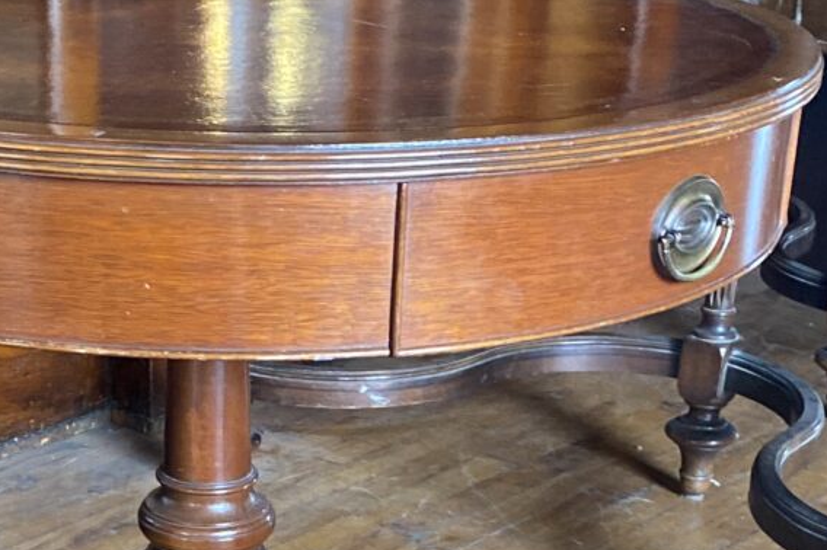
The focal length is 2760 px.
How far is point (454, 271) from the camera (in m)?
1.467
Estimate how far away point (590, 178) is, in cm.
148.1
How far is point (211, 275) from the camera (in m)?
1.450
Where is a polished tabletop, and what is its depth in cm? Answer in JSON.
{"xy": [206, 47], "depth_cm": 166.6}
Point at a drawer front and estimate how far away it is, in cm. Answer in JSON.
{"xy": [572, 242], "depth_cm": 149.1}
